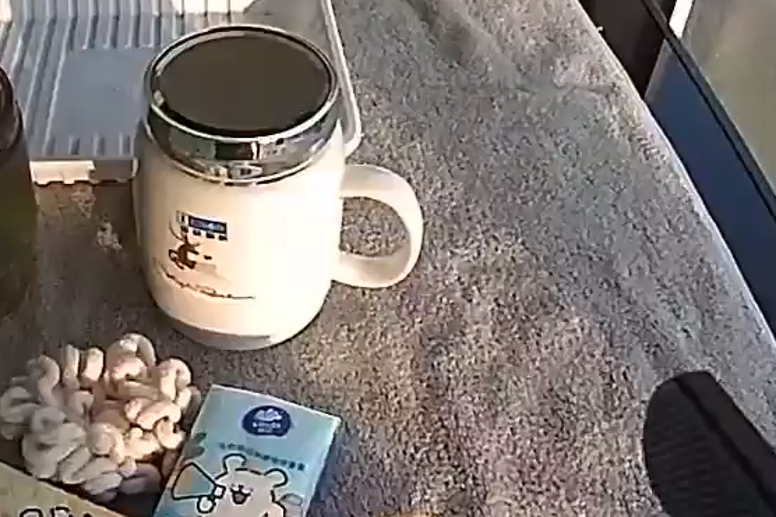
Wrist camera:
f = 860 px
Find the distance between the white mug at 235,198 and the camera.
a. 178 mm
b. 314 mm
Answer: b.
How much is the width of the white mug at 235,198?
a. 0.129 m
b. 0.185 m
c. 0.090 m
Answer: c.
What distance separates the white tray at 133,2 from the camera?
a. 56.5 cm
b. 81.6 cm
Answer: a.
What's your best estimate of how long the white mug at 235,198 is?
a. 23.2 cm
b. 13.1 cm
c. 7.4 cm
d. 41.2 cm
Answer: b.
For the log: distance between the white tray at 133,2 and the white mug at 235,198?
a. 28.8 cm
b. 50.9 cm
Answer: a.
